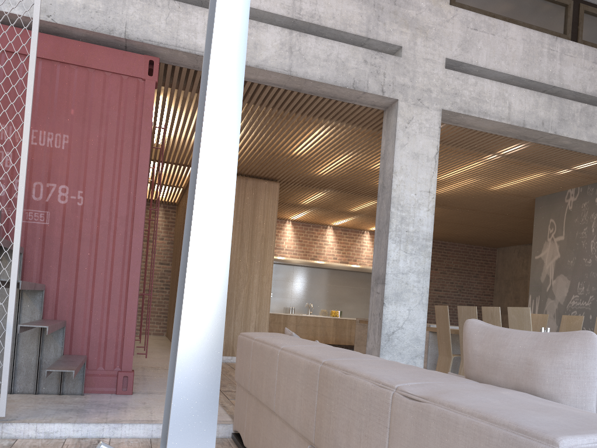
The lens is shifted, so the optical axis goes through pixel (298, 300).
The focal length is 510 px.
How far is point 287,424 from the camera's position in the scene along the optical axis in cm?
250

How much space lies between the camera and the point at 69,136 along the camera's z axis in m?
4.49

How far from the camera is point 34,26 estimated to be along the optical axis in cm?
340

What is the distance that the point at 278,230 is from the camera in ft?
43.1

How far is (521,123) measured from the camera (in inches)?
229

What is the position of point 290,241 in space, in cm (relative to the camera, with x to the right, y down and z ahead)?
(-22, -153, 1322)

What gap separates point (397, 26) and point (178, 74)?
2.37 m

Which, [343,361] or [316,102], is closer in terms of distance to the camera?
[343,361]

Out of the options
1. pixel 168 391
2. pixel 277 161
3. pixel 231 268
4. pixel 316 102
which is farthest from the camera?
pixel 231 268

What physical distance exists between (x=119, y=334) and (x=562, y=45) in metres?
5.91

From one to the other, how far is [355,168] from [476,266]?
826cm

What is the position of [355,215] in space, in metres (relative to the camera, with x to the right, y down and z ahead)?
(1.33, -1.98, 11.82)

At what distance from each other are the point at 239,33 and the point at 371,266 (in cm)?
1314

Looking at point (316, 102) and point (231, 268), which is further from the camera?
point (231, 268)

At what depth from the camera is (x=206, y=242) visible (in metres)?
0.95

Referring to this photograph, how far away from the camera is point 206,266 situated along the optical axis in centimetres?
95

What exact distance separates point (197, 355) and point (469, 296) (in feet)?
48.9

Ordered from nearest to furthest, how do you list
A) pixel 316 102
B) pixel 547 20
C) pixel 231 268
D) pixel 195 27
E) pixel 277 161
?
pixel 195 27, pixel 316 102, pixel 547 20, pixel 277 161, pixel 231 268

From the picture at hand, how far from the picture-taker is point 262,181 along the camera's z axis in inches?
351

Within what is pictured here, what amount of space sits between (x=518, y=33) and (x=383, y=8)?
5.54 feet

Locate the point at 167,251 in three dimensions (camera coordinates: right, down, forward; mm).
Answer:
(-3157, -1199, 12278)

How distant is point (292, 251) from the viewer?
43.5ft

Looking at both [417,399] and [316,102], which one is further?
[316,102]
